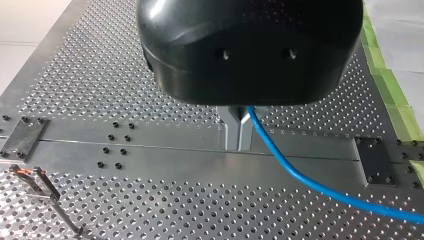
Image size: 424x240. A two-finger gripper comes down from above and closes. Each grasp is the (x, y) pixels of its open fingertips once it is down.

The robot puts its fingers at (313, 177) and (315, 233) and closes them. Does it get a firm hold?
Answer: Yes

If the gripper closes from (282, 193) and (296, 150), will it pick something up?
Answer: No

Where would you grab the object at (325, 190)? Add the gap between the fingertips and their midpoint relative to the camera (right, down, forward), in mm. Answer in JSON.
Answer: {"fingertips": [[308, 227], [320, 182]], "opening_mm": 47, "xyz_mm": [87, 65, 266]}

